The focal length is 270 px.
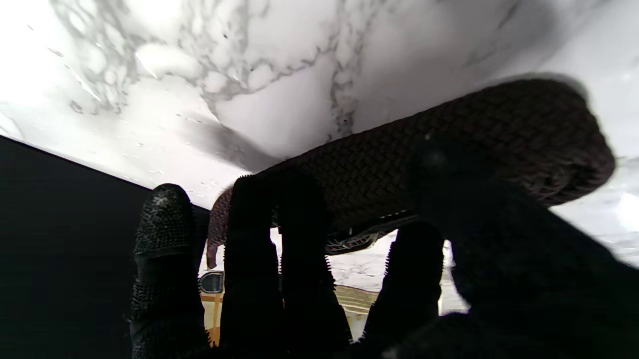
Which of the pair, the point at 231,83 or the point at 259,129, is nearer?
the point at 231,83

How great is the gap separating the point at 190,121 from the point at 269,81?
4.6 cm

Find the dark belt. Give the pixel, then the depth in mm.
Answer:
(519, 126), 84 mm

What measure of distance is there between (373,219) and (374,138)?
0.114 ft

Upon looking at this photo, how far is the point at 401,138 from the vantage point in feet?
0.334

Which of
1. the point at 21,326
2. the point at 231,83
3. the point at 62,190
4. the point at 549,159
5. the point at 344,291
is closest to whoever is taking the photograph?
the point at 549,159

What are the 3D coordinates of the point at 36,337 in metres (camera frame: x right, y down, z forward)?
(-0.131, 0.074, 0.126)

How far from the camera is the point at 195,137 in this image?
13.2cm

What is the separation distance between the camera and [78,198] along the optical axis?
0.501 feet

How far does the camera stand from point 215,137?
132 mm

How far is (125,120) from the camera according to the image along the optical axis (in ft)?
0.408

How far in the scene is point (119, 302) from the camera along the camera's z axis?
15.5cm

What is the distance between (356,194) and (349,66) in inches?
1.88

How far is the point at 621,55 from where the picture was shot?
8.2 cm

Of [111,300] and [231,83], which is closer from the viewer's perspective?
[231,83]

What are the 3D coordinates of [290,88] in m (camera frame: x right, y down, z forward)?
(-0.009, -0.036, 0.103)

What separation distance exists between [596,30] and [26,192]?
24.1 cm

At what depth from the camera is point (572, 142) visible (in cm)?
8.0
